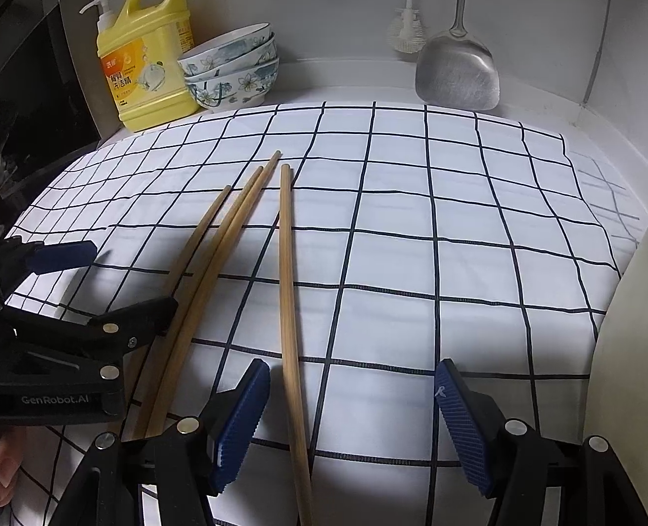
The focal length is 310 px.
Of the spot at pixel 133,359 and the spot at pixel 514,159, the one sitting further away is the spot at pixel 514,159.
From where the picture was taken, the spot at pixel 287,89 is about 37.1 cm away.
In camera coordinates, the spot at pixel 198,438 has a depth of 6.4 cm.
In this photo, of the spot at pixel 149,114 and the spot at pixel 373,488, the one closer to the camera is the spot at pixel 373,488.
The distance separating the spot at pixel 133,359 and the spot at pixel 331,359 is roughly 10.4 cm.
